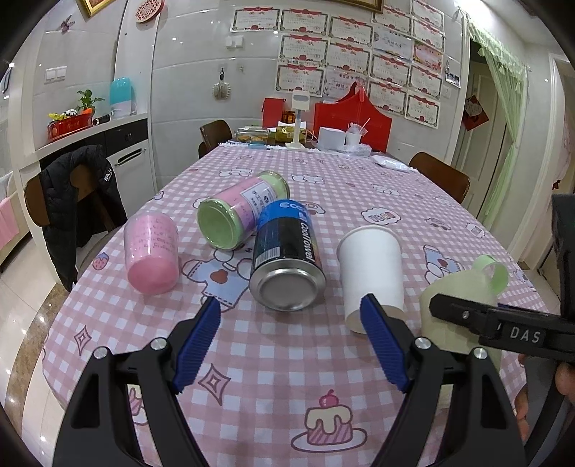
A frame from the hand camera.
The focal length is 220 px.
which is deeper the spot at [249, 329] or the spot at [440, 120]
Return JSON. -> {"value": "spot at [440, 120]"}
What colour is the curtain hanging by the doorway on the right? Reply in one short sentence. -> The curtain is light green.
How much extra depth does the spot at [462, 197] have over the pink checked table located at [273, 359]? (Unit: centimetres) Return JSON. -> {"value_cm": 53.3}
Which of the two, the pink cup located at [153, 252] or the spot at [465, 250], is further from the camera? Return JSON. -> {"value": "spot at [465, 250]"}
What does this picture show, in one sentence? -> A robot gripper reaches over a table with a checked cloth, where several cups and cans sit in a room with framed sheets on the wall.
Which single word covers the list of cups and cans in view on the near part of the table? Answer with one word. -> Containers
